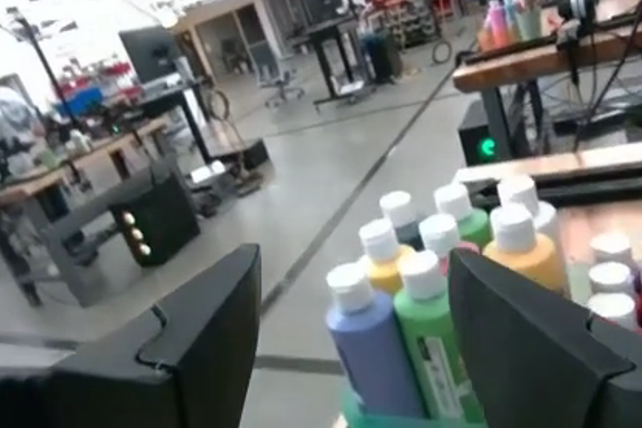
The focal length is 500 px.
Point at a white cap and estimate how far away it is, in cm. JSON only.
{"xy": [426, 281], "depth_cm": 32.2}
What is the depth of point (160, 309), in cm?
7.6
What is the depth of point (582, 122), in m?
2.373
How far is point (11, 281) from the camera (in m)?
3.894
